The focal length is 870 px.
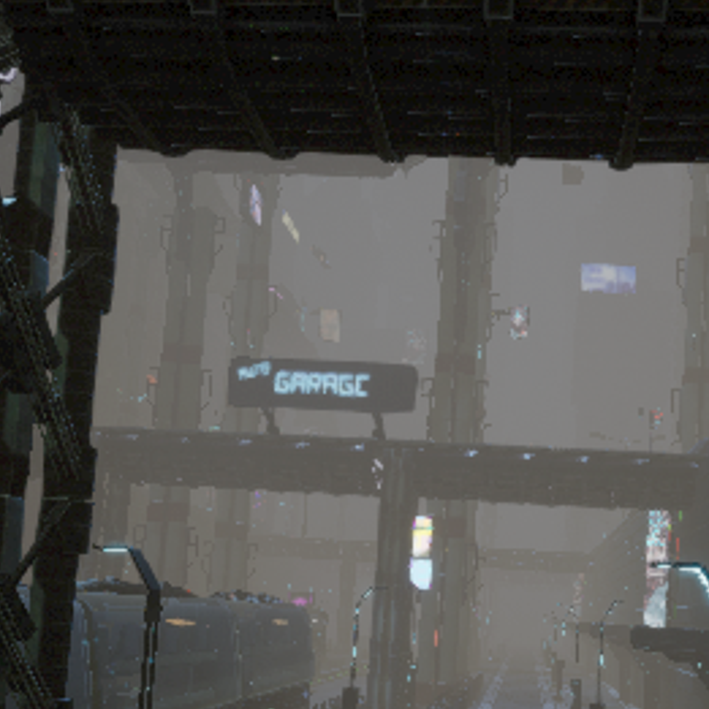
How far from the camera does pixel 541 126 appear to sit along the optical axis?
9.80 m

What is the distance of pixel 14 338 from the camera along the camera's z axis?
975 centimetres

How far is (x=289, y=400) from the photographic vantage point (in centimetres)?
3669

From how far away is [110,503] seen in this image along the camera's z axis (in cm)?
4254

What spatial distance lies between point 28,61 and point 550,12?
5.49 m

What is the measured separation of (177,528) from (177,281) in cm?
1414

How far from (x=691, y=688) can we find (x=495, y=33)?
101 feet

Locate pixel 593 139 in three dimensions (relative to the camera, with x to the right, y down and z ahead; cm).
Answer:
(268, -226, 1005)

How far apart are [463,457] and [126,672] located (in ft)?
68.0

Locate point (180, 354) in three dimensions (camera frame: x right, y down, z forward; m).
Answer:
(-9.49, 0.58, 51.99)

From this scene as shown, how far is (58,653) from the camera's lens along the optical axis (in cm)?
1021

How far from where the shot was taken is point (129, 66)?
9.92 meters

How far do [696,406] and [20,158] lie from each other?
51319mm

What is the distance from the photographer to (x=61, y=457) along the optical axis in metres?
10.6

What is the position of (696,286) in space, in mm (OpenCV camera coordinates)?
(23031, -4292, 58076)

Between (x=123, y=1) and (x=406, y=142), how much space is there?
10.1ft

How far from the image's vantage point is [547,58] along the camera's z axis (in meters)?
8.72

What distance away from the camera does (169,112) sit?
10.7 m
